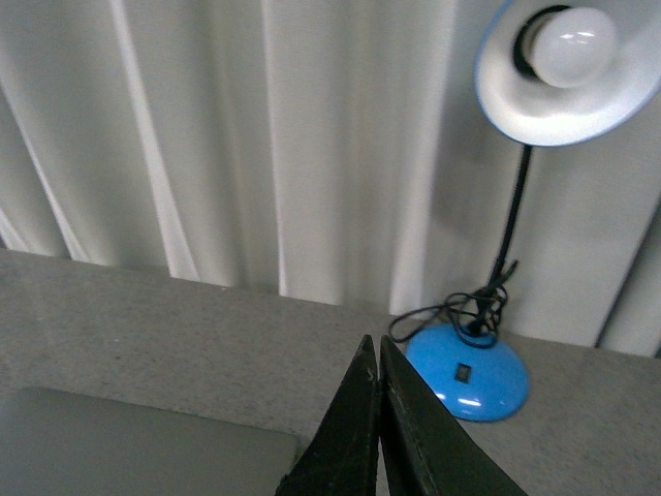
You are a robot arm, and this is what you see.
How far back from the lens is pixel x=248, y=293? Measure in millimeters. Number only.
598
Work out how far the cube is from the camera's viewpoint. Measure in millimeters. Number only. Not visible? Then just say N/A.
N/A
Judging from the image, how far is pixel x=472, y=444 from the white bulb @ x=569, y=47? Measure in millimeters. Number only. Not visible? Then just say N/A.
284
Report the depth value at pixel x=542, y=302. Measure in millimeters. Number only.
507
